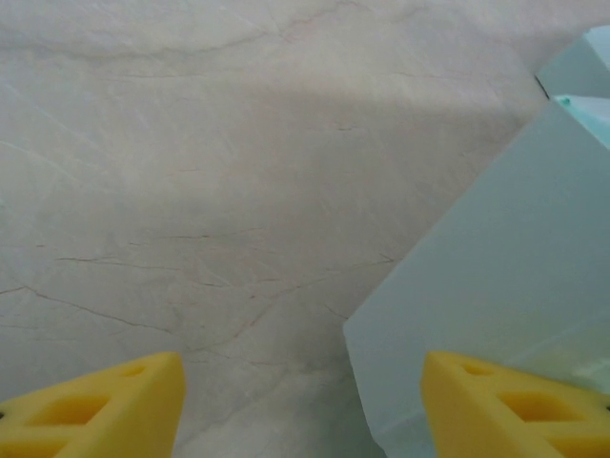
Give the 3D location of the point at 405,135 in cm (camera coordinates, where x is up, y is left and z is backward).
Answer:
(5.8, -6.5, -22.9)

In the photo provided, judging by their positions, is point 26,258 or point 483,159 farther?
point 483,159

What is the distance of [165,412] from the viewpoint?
0.083 m

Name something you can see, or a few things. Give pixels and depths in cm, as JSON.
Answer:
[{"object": "pale side panel", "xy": [496, 287], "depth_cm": 8.7}]

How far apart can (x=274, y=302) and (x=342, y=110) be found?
121 mm

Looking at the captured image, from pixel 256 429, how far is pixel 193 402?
0.094 feet

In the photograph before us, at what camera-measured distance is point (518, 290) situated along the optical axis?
0.269 ft

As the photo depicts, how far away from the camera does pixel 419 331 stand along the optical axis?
0.358 feet

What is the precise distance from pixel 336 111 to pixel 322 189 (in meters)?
0.053

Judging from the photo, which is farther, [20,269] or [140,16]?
[140,16]

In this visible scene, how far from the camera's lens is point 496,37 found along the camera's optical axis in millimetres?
287

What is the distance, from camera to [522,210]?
0.083m

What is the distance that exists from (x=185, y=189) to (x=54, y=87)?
8.0 cm

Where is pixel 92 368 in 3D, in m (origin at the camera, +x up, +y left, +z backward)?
(-0.055, 0.082, -0.146)

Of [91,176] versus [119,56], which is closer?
[91,176]

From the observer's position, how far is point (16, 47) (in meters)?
0.179

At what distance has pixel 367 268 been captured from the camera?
0.193m

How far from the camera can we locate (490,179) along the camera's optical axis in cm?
9.1
